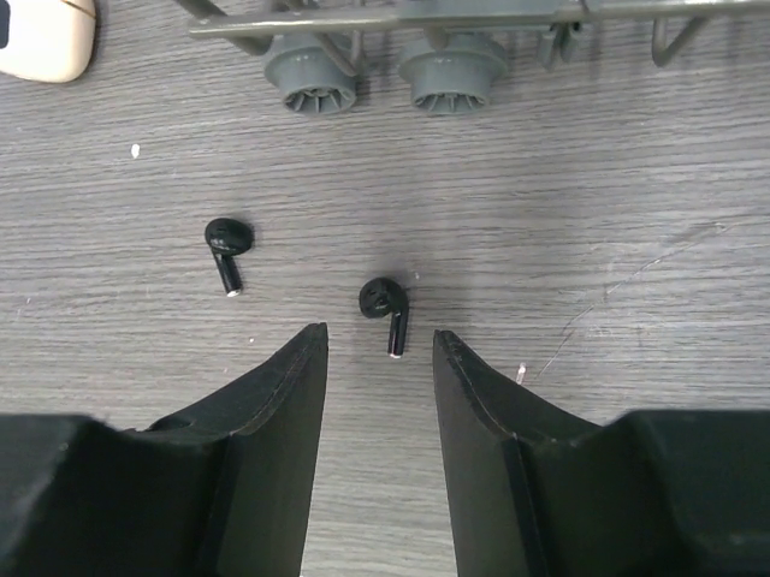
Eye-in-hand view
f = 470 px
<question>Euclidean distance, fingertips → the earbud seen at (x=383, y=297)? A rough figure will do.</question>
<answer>0.03 m</answer>
